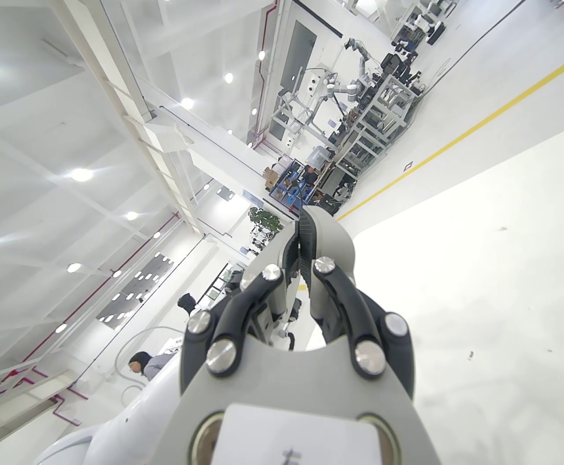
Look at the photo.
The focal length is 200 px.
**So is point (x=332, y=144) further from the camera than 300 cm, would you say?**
Yes.

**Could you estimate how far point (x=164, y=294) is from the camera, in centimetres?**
598.8 cm.

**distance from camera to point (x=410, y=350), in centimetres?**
6.6 cm.

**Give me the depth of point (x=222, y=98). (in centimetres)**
502.6 cm.

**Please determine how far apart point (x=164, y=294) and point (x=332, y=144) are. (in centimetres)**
649.6 cm.

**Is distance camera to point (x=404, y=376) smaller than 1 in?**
No.

